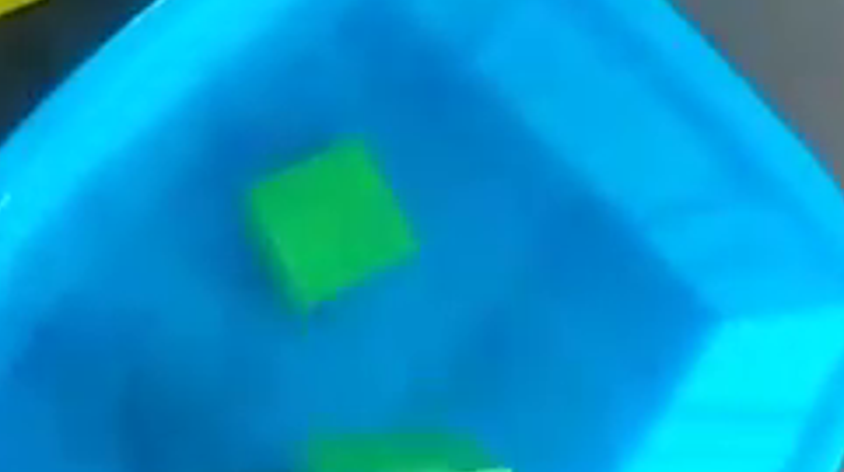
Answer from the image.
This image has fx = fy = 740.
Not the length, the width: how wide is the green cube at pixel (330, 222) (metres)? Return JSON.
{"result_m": 0.031}
